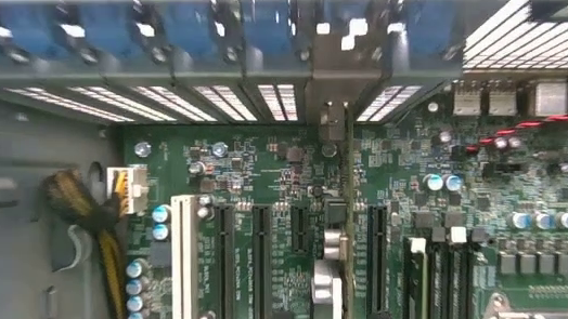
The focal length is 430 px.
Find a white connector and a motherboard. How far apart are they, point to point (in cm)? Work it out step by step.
White connector: at (137, 174), depth ~ 21.5 cm
Motherboard: at (491, 238), depth ~ 23.1 cm
Gap in the image plane ~ 18.9 cm
Depth gap = 23.1 - 21.5 = 1.6 cm
Straight-line distance = sqrt(gap in the image plane**2 + depth gap**2) = sqrt(18.9**2 + 1.6**2) = 19.0 cm
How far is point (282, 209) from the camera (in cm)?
23.1
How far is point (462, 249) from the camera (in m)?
0.225
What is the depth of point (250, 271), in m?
0.232
